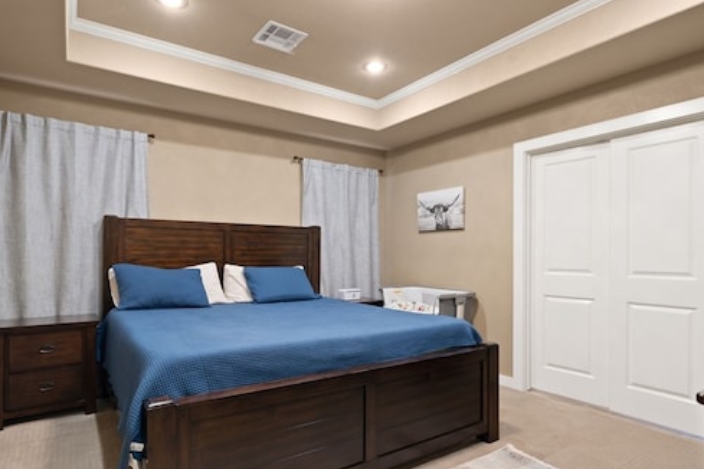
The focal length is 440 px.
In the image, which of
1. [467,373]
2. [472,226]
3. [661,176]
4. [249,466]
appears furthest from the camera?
[472,226]

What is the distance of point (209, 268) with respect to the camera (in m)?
3.68

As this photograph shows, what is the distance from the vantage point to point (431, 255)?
4.57m

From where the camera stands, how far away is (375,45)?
3.27 meters

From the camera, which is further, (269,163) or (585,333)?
(269,163)

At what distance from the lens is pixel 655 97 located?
3.00 m

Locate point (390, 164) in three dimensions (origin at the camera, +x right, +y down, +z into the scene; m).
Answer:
(0.46, -0.82, 5.25)

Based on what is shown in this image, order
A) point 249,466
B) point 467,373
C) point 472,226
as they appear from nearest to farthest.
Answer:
point 249,466
point 467,373
point 472,226

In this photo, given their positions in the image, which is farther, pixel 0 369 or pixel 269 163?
pixel 269 163

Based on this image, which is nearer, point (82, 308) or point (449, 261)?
point (82, 308)

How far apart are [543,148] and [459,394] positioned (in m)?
2.20

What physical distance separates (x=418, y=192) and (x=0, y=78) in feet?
12.2

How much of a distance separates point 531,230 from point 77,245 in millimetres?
3651

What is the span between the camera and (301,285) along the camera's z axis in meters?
3.82

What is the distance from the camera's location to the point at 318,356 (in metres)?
2.00

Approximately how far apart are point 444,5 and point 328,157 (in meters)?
2.31

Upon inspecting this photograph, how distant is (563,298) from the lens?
3.57 meters

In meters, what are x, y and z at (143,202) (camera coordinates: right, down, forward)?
(-1.74, -0.26, 3.60)

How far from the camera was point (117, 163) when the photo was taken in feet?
11.5

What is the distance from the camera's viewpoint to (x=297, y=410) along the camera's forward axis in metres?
1.86

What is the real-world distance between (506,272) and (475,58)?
1772mm

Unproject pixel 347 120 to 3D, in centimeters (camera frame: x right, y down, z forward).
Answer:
(-5, -109, 424)

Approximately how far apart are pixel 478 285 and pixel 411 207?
1.23m
